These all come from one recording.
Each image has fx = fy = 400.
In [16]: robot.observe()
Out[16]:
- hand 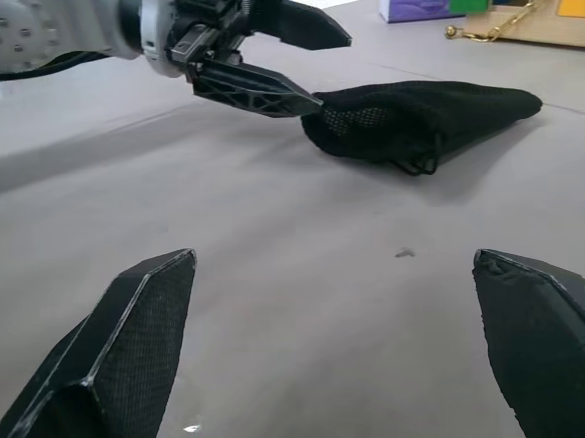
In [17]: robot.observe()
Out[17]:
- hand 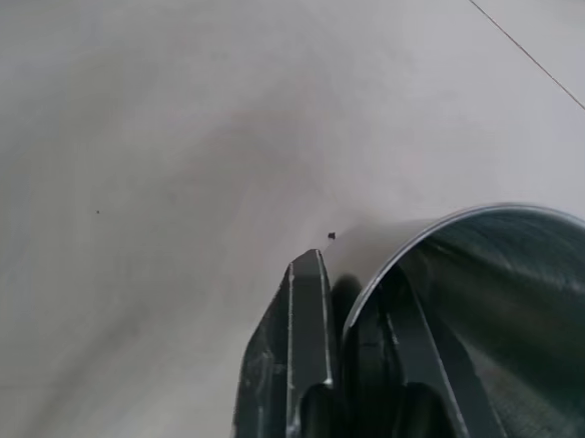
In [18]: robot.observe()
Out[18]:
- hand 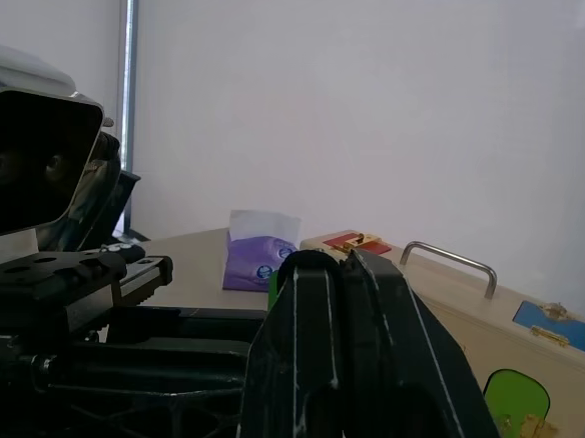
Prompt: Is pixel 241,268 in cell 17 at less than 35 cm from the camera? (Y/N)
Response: Y

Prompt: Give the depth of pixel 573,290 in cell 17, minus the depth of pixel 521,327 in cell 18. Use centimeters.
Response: -25.2 cm

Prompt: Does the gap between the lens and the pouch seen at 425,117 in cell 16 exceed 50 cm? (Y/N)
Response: N

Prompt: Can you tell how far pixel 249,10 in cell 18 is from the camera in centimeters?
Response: 85.7 cm

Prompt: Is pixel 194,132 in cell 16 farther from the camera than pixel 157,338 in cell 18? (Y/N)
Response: Y

